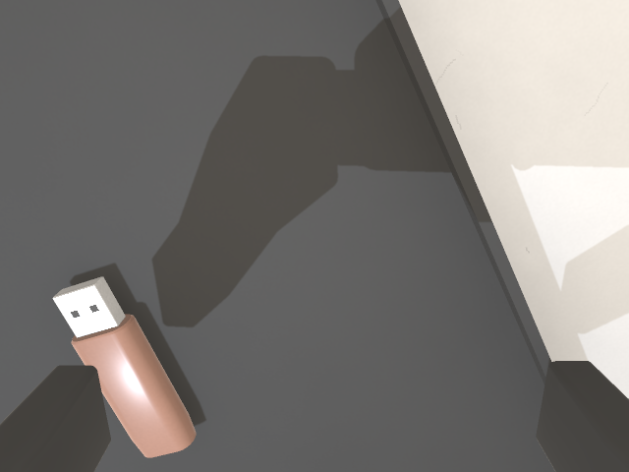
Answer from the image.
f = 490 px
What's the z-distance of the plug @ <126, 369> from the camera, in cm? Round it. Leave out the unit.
12
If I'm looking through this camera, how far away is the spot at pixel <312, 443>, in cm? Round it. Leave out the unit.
14
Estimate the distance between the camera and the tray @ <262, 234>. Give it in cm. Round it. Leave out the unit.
11
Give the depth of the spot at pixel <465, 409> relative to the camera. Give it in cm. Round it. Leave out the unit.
13
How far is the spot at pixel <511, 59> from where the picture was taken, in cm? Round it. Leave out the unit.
10
